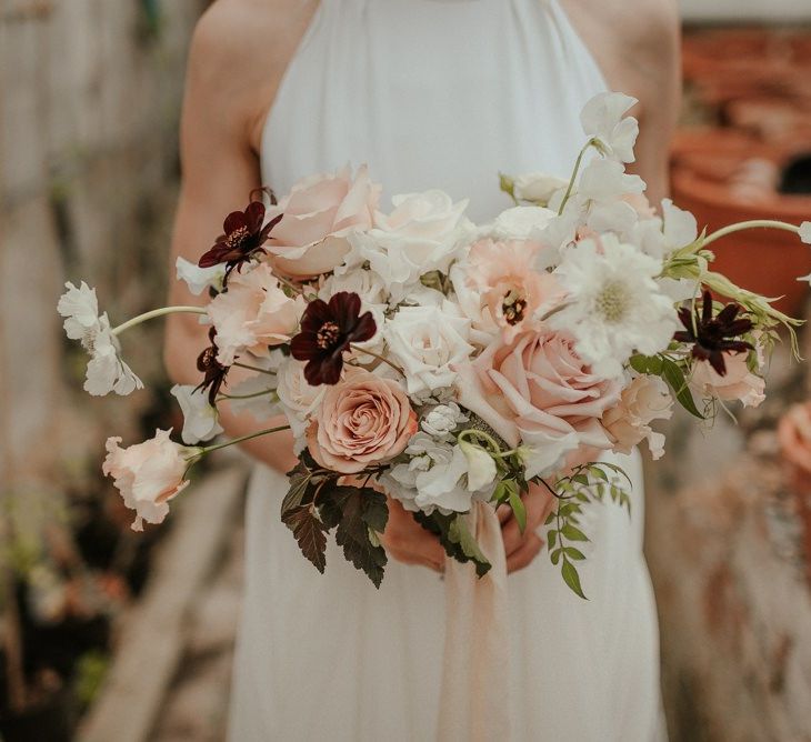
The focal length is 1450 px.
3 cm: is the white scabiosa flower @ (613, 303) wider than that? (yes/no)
yes
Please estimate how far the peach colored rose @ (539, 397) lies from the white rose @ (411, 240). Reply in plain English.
The distance separating the peach colored rose @ (539, 397) and the white rose @ (411, 240) is roughly 14.7 cm.
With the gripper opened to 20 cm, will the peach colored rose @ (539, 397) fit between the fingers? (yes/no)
yes
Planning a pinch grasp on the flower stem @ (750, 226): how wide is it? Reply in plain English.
The estimated width of the flower stem @ (750, 226) is 0.5 cm.
